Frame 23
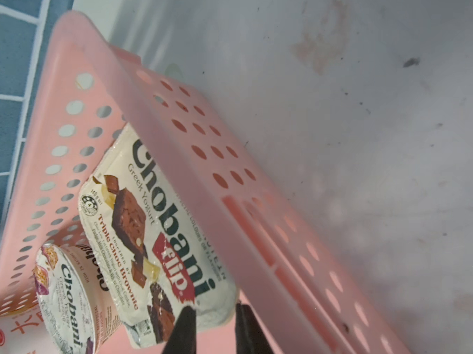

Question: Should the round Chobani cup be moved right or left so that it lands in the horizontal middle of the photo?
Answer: right

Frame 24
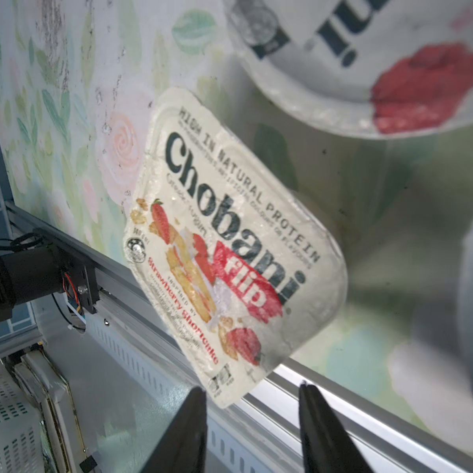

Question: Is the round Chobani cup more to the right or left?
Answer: right

